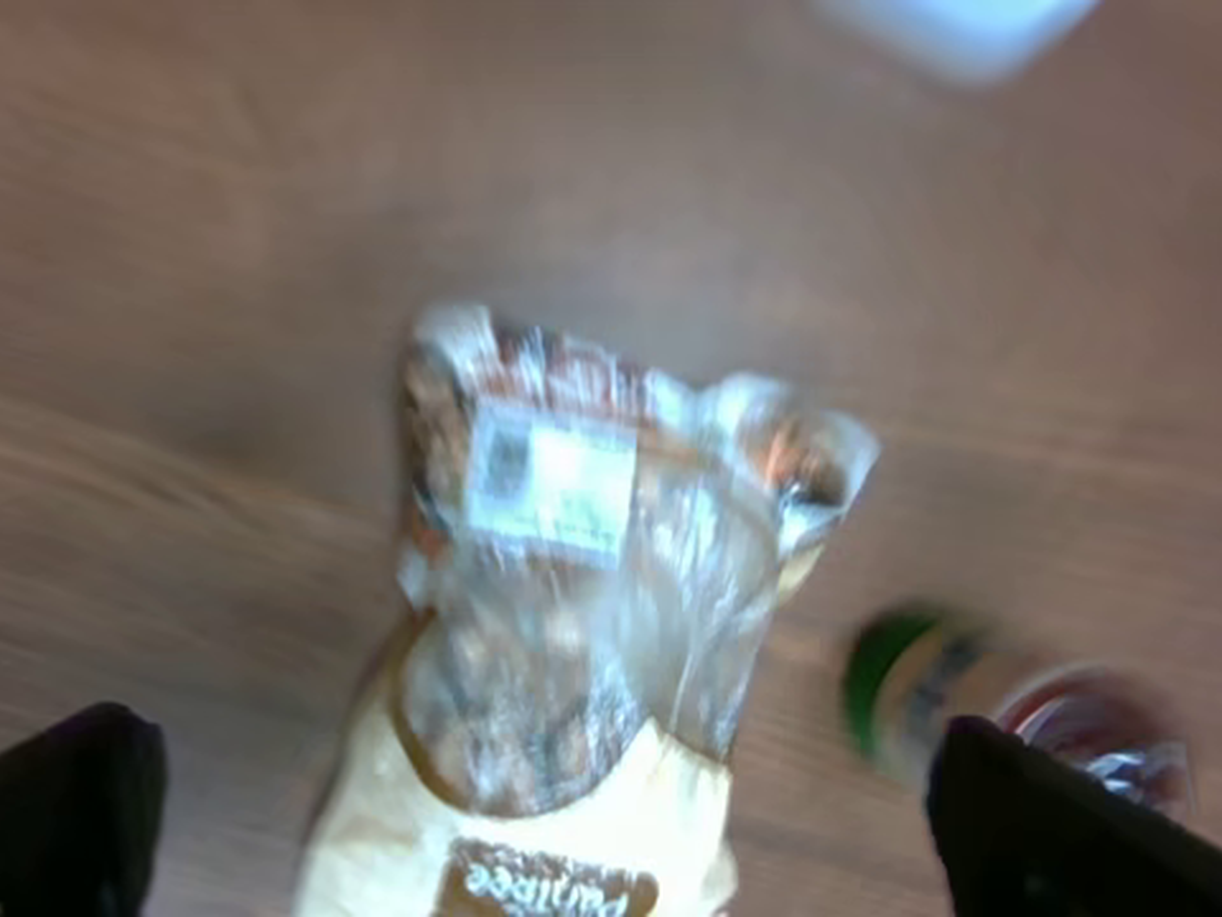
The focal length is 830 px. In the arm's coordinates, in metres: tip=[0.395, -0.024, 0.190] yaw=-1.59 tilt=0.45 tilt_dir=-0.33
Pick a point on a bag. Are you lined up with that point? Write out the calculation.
Bag: at (627, 508)
Spot straight below the gripper: (453, 553)
Offset right in the picture ~ 0.052 m
Offset up in the picture ~ 0.016 m
Picture right, in the arm's axes = (cos(yaw), sin(yaw)) = (cos(-1.59), sin(-1.59)) = (-0.019, -1.000)
Picture up, in the arm's axes = (-sin(yaw), cos(yaw)) = (1.000, -0.019)
Move = offset right * picture right + offset up * picture up = 0.052 * (-0.019, -1.000) + 0.016 * (1.000, -0.019) = (0.015, -0.052) m
Goal = tip + move = (0.395, -0.024) + (0.015, -0.052) = (0.410, -0.076) m
Length of the move = sqrt(0.015**2 + (-0.052)**2) = 0.054 m
Lined up (within 0.02 m)? 0.054 >= 0.02, so no
